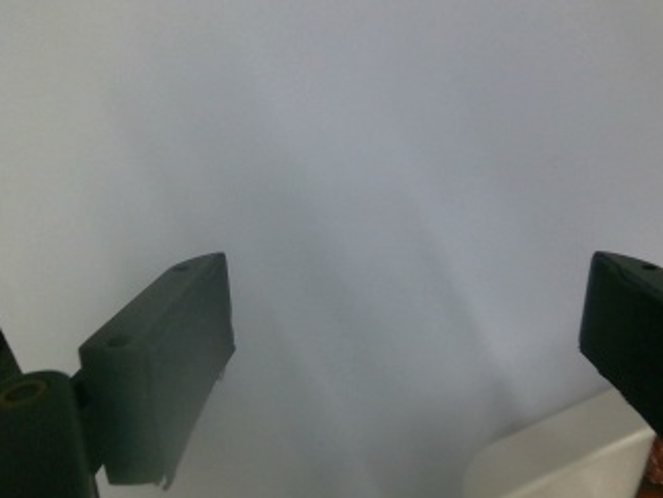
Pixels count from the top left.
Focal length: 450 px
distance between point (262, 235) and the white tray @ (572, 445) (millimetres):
148
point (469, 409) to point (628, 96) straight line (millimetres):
152
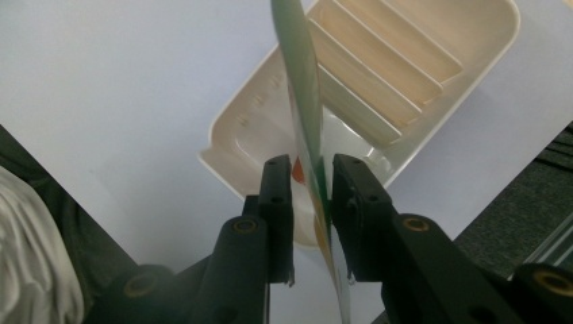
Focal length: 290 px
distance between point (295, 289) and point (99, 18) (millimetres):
368
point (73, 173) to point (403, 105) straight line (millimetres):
357
